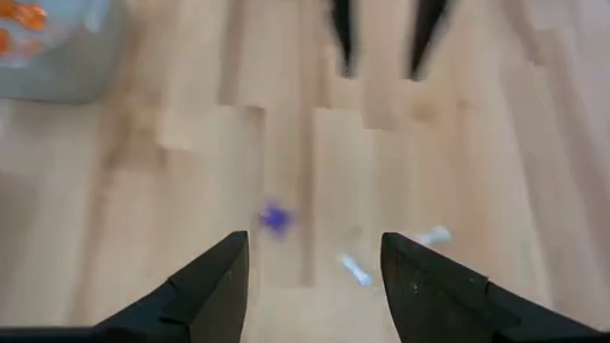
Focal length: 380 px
Which is at a greater distance from the camera, point (x=137, y=283) or point (x=522, y=11)? Answer: point (x=522, y=11)
Could you work out the distance between point (x=363, y=335) and the purple trinket near (x=275, y=217) in inches? Leave out the unit. Answer: 4.2
does the purple trinket near (x=275, y=217) exceed 30 inches in distance from the camera
Yes or no? Answer: no
Report the depth value at point (x=576, y=295). [inches] Leave out the unit. Answer: 11.6
